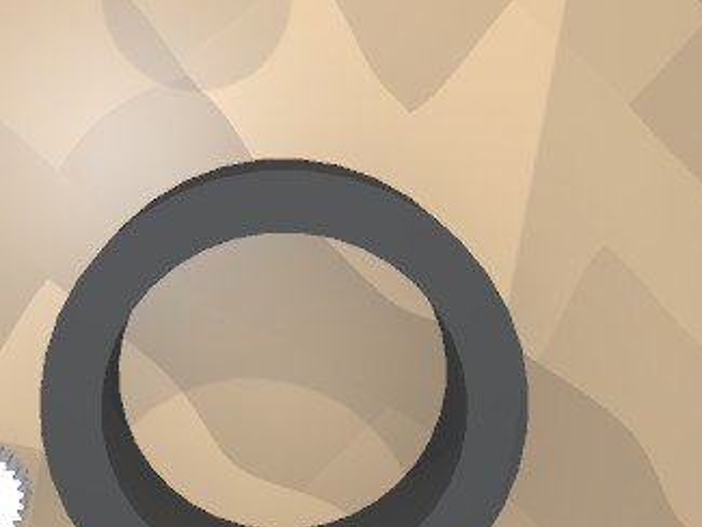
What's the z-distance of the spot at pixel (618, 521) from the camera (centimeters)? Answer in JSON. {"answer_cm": 23.6}
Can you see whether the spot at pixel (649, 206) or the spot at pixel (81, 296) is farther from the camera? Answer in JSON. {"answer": "spot at pixel (649, 206)"}
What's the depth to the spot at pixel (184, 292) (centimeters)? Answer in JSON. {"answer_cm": 21.6}
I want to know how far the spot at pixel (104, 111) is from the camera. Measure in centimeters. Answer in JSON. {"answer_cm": 20.6}
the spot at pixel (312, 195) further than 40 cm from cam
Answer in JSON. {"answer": false}
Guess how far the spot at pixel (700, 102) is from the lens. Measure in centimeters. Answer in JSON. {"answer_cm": 21.7}
